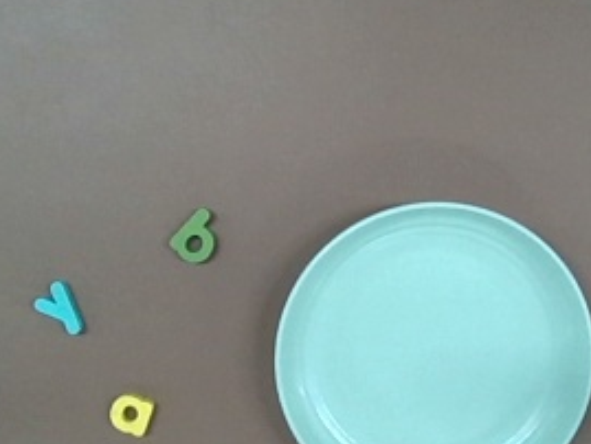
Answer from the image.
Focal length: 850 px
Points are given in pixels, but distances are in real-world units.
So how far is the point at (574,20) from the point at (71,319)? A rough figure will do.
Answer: Estimated: 37 centimetres.
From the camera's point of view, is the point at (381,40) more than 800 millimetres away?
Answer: Nope.
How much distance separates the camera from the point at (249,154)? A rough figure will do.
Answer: Its depth is about 54 centimetres.
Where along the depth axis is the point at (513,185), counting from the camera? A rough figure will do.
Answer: I'd say 53 centimetres.
